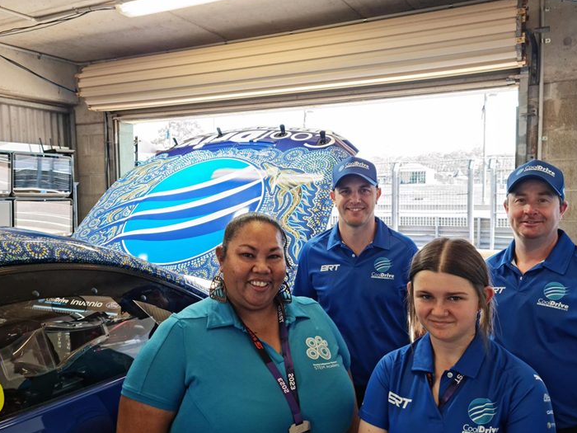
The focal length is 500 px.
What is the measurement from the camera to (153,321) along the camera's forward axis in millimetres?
1783

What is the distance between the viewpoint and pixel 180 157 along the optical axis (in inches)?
170

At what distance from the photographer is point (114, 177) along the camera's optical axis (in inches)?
262

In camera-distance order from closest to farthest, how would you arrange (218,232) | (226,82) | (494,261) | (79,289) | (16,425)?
(16,425) → (79,289) → (494,261) → (218,232) → (226,82)

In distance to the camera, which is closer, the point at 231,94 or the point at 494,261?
the point at 494,261

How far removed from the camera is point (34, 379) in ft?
4.39

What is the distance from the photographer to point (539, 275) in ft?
5.40

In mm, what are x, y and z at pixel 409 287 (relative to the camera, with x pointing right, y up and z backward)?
(342, -201, -1413)

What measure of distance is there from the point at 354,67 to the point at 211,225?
2158 mm

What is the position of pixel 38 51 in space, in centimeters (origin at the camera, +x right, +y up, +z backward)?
(-305, 201, -619)

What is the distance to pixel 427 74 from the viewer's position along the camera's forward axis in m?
4.40

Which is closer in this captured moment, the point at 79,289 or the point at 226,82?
the point at 79,289

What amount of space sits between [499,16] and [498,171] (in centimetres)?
410

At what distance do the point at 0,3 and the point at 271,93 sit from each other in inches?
102

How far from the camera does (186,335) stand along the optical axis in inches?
52.4

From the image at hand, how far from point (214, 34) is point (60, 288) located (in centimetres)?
447

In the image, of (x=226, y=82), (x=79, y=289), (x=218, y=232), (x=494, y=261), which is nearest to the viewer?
(x=79, y=289)

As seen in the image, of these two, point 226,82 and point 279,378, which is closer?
point 279,378

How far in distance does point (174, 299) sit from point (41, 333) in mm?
541

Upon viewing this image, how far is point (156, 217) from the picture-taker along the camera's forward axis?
3.77 metres

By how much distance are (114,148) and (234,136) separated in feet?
9.52

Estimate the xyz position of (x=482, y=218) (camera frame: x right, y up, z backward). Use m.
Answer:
(3.06, -0.03, -7.86)

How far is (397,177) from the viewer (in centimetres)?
803
